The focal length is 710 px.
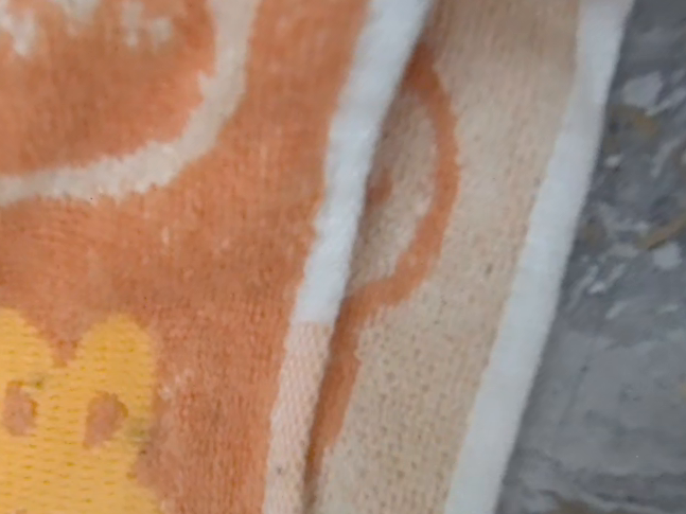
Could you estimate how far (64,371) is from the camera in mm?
97

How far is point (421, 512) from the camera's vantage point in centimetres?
9.7

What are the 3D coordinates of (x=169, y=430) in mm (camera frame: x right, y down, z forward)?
(-26, 24, 99)

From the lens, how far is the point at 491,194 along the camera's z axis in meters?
0.103

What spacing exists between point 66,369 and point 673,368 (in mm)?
83

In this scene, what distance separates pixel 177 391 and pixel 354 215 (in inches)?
1.33

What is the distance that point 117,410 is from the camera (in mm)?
98

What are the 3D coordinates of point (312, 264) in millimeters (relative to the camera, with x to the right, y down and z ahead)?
(-5, 2, 100)

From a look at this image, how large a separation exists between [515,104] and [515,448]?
0.043m

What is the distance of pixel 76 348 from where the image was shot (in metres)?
0.097

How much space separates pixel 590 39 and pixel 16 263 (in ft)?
0.270

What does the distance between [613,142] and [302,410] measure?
0.053 meters

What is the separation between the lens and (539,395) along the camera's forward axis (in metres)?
0.100

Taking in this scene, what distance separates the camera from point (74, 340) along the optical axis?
0.097m

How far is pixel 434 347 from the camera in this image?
0.329ft

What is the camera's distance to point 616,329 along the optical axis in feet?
0.331

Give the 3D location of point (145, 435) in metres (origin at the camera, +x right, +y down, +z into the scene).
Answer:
(-0.029, 0.024, 0.098)
